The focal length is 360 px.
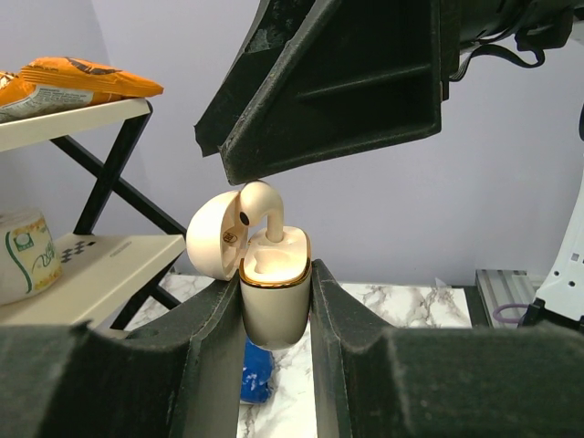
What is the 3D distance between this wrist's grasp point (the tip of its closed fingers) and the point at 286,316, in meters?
0.042

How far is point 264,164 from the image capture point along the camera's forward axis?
129mm

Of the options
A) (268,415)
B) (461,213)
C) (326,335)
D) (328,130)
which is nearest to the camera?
(326,335)

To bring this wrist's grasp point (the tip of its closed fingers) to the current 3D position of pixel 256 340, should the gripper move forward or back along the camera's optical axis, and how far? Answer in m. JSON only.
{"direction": "back", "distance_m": 0.035}

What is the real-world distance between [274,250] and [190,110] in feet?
2.353

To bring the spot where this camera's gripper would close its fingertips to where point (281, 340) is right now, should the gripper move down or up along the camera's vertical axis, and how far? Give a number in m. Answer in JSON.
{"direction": "down", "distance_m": 0.018}

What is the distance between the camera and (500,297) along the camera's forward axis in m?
0.660

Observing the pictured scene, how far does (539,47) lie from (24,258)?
1.779 ft

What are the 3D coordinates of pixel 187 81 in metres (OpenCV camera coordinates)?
(-0.221, -0.293, 0.735)

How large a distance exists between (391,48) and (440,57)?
17 mm

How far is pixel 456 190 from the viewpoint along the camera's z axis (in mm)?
683

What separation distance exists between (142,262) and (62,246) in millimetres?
204

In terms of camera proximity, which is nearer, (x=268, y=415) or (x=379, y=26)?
(x=379, y=26)

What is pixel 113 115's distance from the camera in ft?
1.372

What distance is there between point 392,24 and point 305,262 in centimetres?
8.8

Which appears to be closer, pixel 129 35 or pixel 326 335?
pixel 326 335

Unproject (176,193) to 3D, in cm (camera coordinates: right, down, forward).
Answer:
(-28.5, -7.1, 86.3)

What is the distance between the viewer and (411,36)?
0.403 ft

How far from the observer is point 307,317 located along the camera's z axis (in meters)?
0.116

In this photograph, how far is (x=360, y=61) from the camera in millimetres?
125

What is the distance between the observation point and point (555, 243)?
2.215ft

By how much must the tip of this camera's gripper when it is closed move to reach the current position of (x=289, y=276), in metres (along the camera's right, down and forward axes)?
(0.005, -0.003, -0.042)

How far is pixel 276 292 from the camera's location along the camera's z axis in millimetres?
104

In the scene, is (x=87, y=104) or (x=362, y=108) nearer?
(x=362, y=108)

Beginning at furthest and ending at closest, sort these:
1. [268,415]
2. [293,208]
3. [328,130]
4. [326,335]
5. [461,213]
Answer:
[293,208], [461,213], [268,415], [328,130], [326,335]

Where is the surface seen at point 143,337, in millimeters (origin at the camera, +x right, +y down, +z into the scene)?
(-31, 23, 72)

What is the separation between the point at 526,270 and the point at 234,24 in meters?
0.745
